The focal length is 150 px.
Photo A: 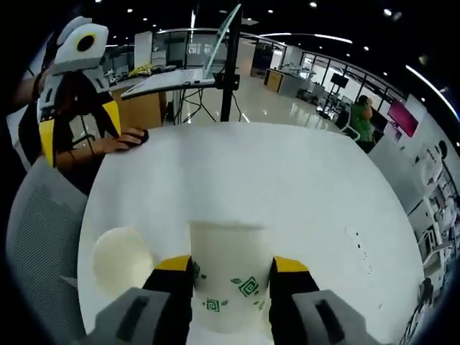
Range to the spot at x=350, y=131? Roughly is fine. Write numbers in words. Sixty-one inches.
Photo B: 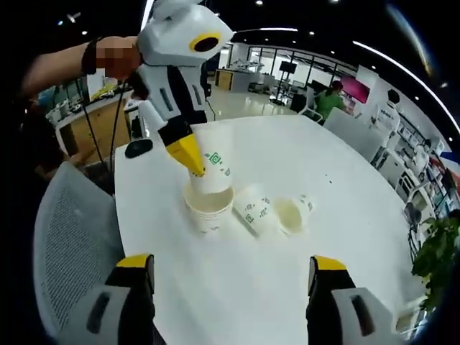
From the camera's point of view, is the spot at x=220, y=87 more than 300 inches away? No.
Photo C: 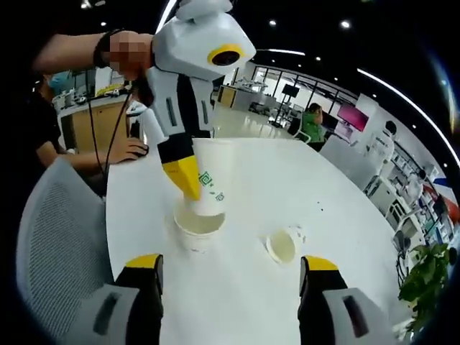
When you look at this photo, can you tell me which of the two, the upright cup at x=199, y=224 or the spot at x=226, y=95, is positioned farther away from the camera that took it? The spot at x=226, y=95.
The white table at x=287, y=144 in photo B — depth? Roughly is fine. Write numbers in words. Twenty-two inches.
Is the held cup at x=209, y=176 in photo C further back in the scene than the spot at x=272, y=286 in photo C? No.
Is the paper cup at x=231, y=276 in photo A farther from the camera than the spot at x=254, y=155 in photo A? No.
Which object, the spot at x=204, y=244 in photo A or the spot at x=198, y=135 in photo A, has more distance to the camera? The spot at x=198, y=135 in photo A.
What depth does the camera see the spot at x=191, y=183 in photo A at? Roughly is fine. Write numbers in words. Twelve inches.
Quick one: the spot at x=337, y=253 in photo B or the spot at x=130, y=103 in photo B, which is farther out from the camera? The spot at x=130, y=103 in photo B.
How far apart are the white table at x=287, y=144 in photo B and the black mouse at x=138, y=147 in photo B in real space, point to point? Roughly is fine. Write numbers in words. Twenty-two inches.
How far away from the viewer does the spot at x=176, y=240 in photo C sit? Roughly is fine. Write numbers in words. Ten inches.
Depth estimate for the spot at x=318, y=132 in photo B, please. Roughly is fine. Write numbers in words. Thirty inches.
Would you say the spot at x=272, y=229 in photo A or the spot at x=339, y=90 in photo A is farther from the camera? The spot at x=339, y=90 in photo A.
